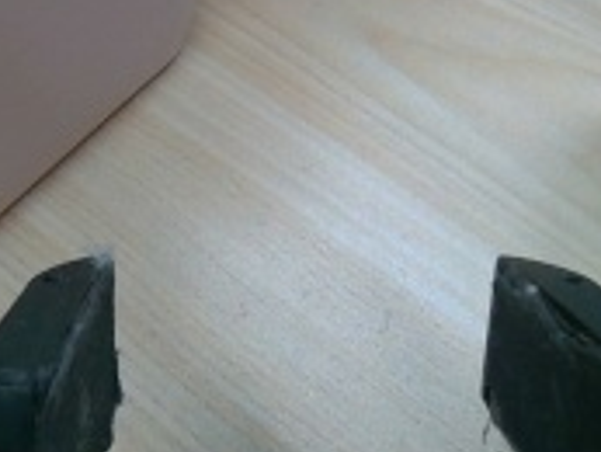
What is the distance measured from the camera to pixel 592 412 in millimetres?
79

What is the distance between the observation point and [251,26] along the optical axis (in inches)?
7.54

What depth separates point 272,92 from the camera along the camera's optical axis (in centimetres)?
18.2

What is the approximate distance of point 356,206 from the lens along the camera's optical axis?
0.549 ft

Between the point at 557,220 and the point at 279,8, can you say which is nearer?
the point at 557,220

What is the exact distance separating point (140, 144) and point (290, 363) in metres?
0.062

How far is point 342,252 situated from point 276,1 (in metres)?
0.073

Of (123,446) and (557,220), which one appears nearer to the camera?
(123,446)

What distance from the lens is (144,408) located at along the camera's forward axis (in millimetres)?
141

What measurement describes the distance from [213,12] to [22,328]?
0.133 metres

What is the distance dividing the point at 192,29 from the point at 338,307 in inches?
3.24

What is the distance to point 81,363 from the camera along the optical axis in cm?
7.9

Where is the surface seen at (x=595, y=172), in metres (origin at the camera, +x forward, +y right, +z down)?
(0.177, 0.066, -0.012)

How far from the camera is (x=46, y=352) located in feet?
0.237

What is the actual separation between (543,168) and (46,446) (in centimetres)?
13.7

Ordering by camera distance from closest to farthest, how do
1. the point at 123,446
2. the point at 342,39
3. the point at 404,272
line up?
the point at 123,446 → the point at 404,272 → the point at 342,39

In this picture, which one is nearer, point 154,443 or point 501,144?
point 154,443

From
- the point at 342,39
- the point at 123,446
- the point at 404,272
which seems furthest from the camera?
the point at 342,39

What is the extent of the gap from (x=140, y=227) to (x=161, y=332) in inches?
0.97

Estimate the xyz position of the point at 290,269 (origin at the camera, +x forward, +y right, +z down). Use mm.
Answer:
(159, -2, 9)

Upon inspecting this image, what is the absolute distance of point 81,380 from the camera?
8.0 centimetres

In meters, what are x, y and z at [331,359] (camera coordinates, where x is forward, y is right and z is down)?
(0.149, 0.006, 0.026)

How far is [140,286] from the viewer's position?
0.505ft
